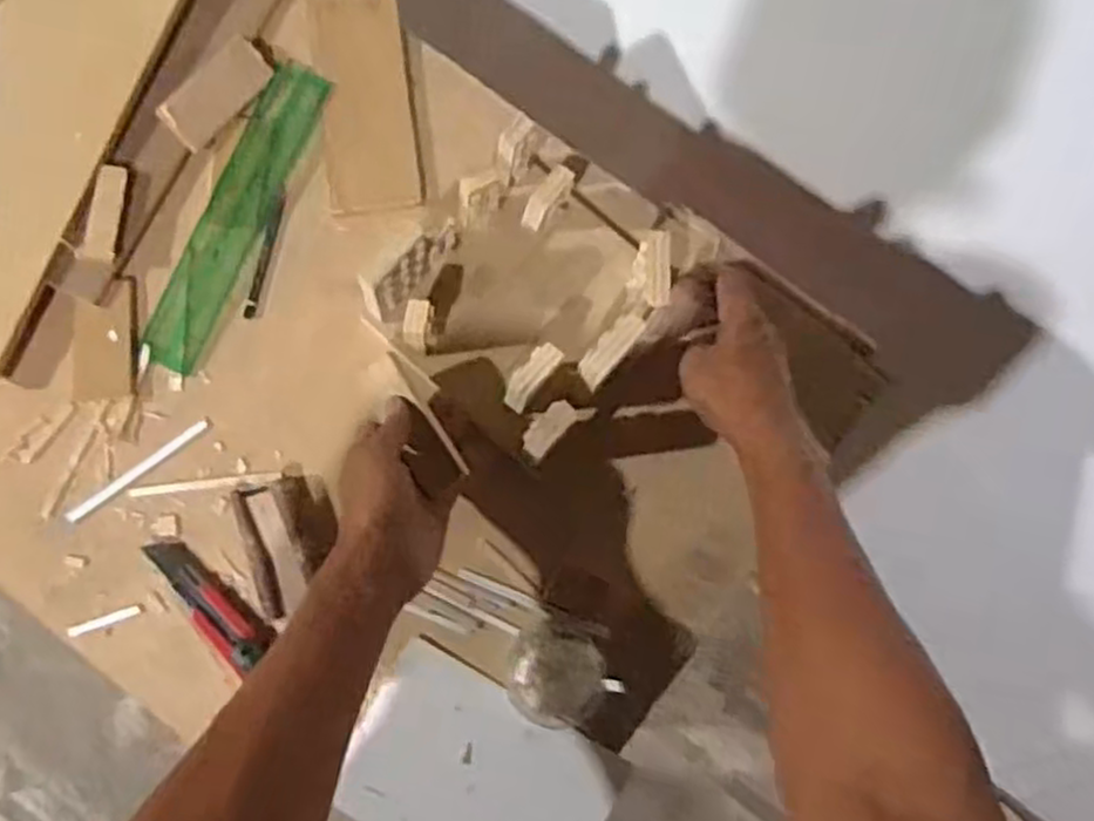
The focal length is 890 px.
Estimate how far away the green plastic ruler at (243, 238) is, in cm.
70.0
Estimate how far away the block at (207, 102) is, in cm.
70.1
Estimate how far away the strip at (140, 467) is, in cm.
67.1
